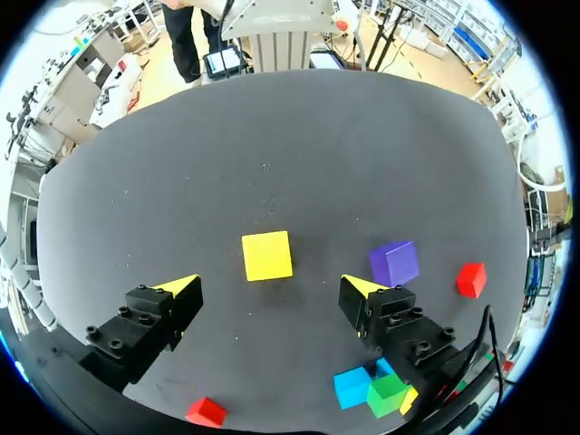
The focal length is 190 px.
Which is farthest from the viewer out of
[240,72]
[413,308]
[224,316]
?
[240,72]

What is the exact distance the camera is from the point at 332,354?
132 mm

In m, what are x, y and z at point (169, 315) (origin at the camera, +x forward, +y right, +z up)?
(0.063, -0.045, -0.044)

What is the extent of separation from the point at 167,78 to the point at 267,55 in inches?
54.68

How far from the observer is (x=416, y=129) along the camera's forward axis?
0.170 m

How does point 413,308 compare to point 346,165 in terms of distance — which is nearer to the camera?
point 413,308

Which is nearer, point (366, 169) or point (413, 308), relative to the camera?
point (413, 308)

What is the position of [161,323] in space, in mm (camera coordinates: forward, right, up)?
(55, -45, -44)

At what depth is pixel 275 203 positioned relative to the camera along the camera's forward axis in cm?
15.7

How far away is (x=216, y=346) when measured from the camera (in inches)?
5.30

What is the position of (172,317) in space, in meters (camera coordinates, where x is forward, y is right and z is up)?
(0.065, -0.045, -0.046)

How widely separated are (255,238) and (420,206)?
0.163m

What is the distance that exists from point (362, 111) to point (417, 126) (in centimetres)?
7.9

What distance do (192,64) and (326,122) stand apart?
120.7cm

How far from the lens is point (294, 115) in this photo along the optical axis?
17.2 centimetres

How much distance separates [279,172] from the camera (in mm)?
161

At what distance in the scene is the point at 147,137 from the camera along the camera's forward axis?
172 millimetres

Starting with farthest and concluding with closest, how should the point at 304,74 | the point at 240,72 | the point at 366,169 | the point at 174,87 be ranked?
the point at 174,87 > the point at 240,72 > the point at 304,74 > the point at 366,169

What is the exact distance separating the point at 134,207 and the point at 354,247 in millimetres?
215

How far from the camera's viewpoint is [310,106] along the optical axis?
17.4cm

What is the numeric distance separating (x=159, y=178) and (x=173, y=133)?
0.051 metres

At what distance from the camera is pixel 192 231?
0.153m

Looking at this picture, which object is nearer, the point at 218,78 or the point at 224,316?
the point at 224,316
